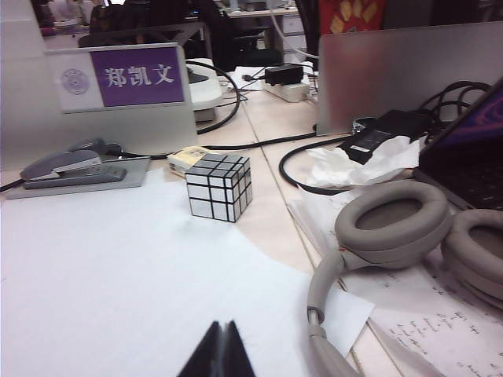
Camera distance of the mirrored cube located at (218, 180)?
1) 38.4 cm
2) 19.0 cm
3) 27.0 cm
1
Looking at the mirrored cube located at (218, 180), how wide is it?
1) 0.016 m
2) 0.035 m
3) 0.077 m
3
